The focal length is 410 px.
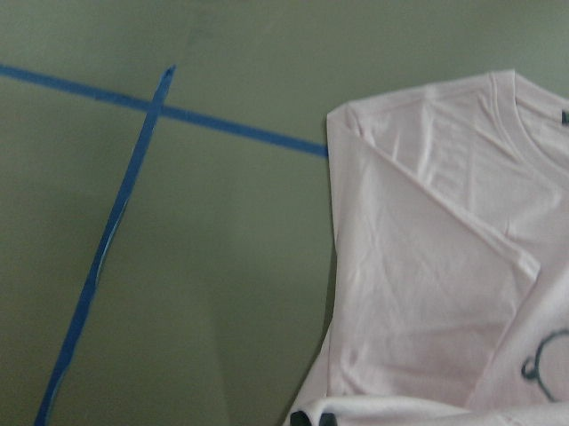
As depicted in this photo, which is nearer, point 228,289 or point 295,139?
point 228,289

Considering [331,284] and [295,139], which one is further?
[295,139]

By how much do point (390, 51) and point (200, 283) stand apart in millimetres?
258

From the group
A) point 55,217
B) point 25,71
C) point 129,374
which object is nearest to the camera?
point 129,374

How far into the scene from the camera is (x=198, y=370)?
29.4cm

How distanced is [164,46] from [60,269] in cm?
20.3

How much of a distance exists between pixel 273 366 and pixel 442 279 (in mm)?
144

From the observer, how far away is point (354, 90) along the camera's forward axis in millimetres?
356

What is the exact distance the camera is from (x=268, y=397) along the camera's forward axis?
29.1cm

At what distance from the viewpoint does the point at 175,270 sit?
1.020ft

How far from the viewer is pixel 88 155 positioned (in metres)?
0.330

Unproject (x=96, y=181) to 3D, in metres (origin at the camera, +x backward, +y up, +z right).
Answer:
(-0.325, 0.027, -0.148)

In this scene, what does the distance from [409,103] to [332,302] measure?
18.1 centimetres

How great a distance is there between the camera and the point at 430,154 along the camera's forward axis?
0.342 m

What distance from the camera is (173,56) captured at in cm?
35.5

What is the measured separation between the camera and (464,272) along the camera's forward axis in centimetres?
32.0

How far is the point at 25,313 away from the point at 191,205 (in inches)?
5.58

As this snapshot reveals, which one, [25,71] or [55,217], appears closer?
[55,217]

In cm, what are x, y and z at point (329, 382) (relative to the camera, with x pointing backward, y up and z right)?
(-29.4, -11.9, 3.2)

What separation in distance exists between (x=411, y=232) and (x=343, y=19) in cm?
20.2

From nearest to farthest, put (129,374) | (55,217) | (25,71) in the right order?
1. (129,374)
2. (55,217)
3. (25,71)

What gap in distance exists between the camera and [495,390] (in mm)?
300

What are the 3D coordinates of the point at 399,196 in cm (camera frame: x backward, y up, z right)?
(-33.3, 1.5, 9.2)
